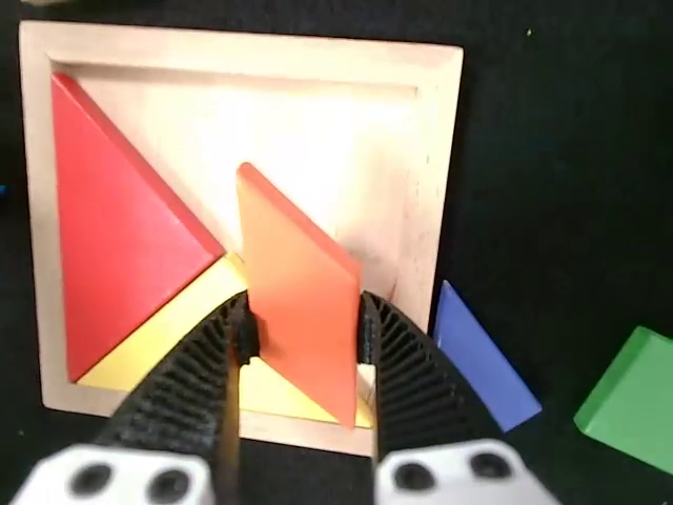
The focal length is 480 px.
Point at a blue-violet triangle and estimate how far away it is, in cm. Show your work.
Location: (478, 357)
Opposite edges: (438, 307), (524, 421)
Span in the image = sqrt((524 - 438)^2 + (421 - 307)^2) = 143 px
Physical span ≈ 4.6 cm
Depth = focal length * physical span / span in the image = 480 * 4.6 / 143 = 15.4 cm
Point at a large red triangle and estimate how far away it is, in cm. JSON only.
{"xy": [116, 242], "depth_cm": 14.7}
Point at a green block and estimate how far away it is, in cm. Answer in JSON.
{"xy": [631, 406], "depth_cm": 13.9}
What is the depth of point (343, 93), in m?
0.14
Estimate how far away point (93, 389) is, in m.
0.16
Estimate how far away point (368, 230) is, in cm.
14.4
